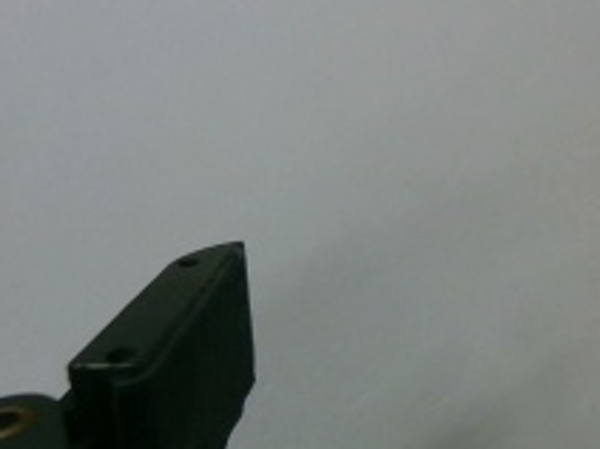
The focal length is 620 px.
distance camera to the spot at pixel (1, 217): 223 millimetres
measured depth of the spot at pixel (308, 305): 177 millimetres
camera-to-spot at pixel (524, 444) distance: 140 millimetres
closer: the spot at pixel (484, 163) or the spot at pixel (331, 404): the spot at pixel (331, 404)
